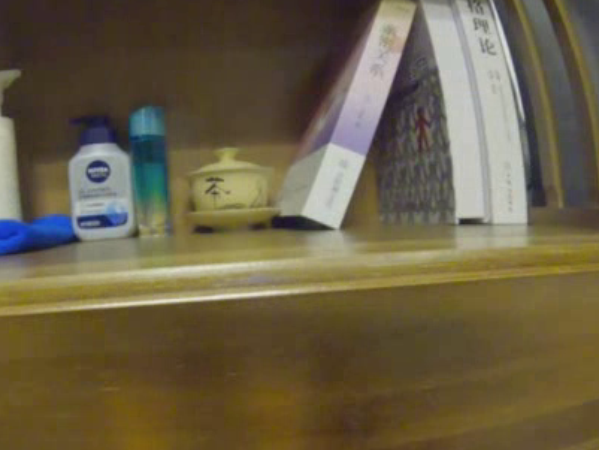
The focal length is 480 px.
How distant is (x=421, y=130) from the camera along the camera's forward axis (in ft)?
1.31

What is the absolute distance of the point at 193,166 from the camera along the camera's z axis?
1.564ft

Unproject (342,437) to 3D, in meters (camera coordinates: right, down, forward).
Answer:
(0.015, 0.070, 0.128)

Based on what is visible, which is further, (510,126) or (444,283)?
(510,126)

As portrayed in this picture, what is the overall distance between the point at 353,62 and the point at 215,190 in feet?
0.56

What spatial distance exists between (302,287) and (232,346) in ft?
0.08

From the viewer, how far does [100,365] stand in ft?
0.37

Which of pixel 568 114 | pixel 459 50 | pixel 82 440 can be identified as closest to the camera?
pixel 82 440

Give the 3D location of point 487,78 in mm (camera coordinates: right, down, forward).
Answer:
(159, -143, 359)

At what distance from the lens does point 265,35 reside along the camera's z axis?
492 mm

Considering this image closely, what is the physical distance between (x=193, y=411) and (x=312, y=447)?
0.04 metres

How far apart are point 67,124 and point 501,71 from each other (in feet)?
1.36

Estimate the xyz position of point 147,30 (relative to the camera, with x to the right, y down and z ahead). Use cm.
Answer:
(-15.1, -24.9, 46.5)

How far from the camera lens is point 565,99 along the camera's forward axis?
315 mm

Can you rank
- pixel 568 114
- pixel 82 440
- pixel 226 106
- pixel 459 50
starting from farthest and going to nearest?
1. pixel 226 106
2. pixel 459 50
3. pixel 568 114
4. pixel 82 440

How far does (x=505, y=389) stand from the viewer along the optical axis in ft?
0.46

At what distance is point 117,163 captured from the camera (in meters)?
0.43

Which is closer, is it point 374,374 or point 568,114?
point 374,374

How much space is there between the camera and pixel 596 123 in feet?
0.91

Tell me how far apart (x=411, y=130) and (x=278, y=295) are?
33.8 cm

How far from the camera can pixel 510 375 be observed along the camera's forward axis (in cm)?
13.9

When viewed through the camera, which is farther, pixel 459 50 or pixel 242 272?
pixel 459 50

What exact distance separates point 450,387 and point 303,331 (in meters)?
0.05
